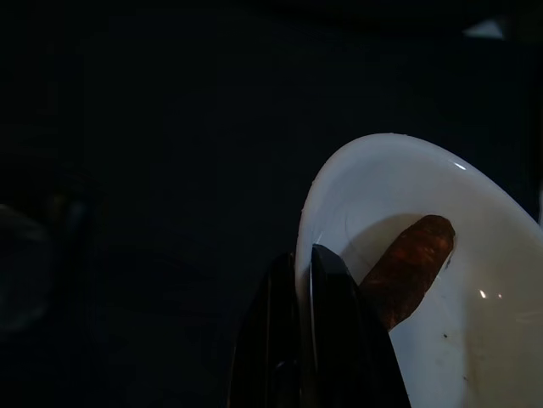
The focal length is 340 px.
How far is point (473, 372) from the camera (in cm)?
14.8
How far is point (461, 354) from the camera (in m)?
0.152
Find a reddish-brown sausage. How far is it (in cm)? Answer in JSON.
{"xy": [407, 264], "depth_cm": 14.5}
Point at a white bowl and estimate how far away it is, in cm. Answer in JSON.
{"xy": [441, 281], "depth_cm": 17.2}
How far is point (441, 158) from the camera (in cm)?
15.5
